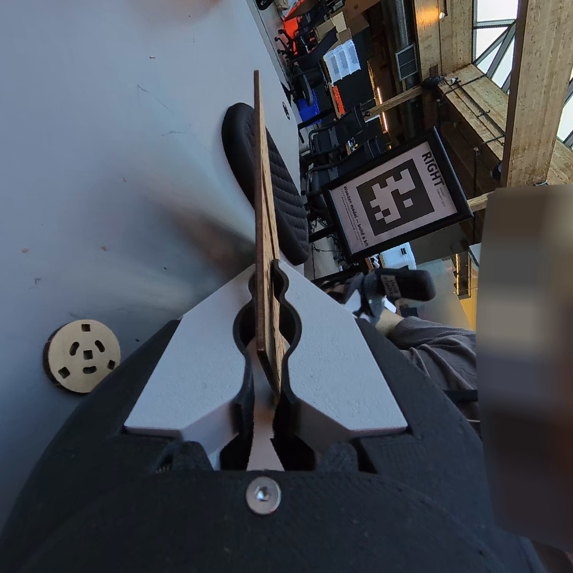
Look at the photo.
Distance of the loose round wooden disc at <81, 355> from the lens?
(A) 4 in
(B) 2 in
A
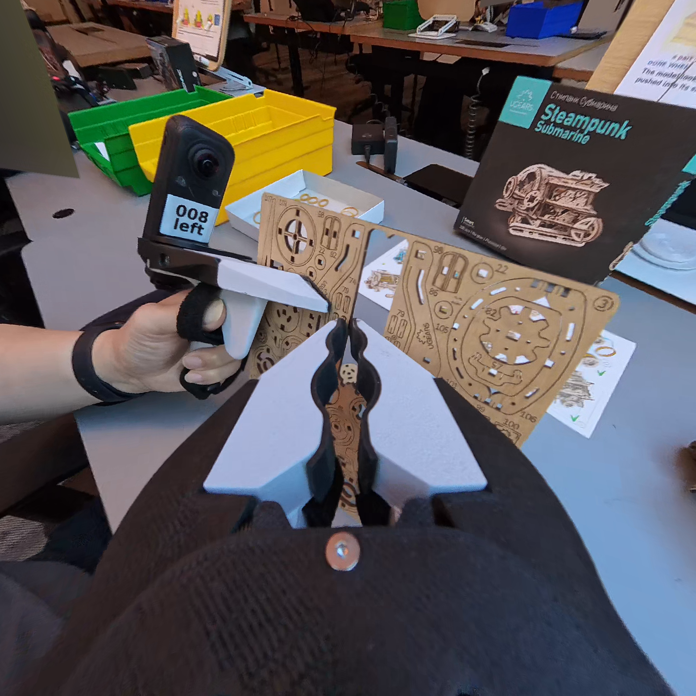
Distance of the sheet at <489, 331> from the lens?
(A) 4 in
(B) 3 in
A
